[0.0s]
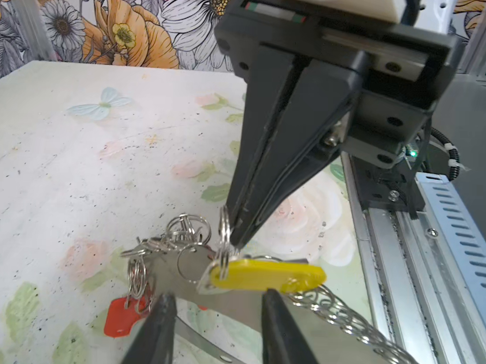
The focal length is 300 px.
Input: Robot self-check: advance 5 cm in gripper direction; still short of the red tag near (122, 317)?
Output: yes
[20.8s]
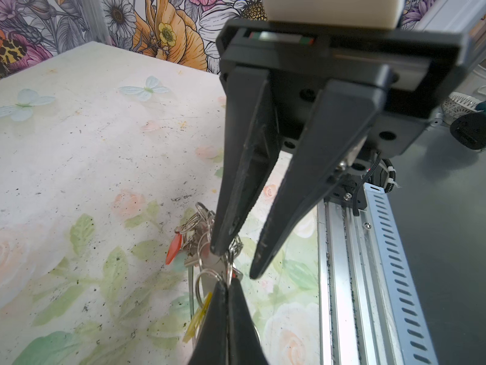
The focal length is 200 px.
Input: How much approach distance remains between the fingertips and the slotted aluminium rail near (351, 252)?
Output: about 15.9 cm
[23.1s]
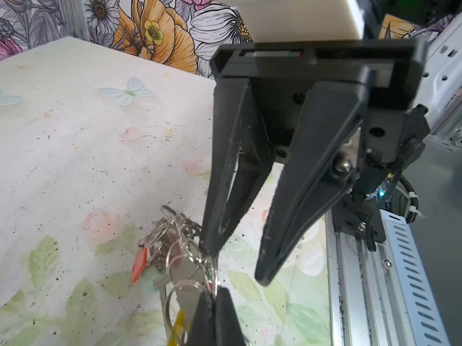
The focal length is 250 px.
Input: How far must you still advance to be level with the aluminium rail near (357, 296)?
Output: about 13.6 cm
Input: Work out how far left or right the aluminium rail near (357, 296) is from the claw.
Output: 17.3 cm to the right
